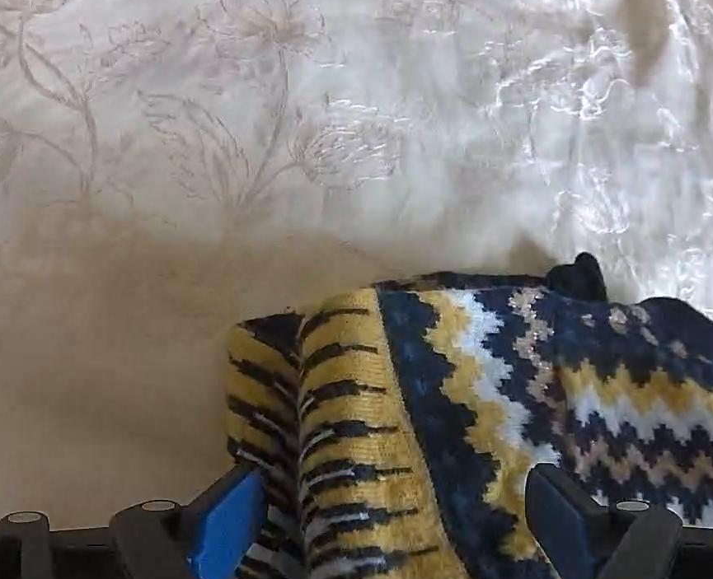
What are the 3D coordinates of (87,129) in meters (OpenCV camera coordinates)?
(-0.101, -0.061, 0.211)

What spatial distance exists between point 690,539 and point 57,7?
0.959 ft

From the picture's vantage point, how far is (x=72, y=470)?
159 mm

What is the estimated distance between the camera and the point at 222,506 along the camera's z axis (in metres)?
0.111

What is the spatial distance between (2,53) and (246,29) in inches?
4.36

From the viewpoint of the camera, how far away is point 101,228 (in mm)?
196

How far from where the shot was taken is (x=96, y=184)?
0.202m

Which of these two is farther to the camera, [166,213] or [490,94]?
[490,94]

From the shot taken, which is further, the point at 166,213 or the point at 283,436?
the point at 166,213

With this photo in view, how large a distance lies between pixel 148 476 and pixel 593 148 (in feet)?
0.925

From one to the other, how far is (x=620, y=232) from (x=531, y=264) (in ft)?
0.250

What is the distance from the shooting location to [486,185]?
26.7 cm

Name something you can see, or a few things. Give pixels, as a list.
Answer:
- sweater (488,429)

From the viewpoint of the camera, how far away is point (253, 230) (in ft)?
0.707

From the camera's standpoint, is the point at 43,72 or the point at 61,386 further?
the point at 43,72

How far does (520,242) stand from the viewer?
26.0 centimetres

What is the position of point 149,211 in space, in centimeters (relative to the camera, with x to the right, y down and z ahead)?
(-7.2, -2.8, 20.5)

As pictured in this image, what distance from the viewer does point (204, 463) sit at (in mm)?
172
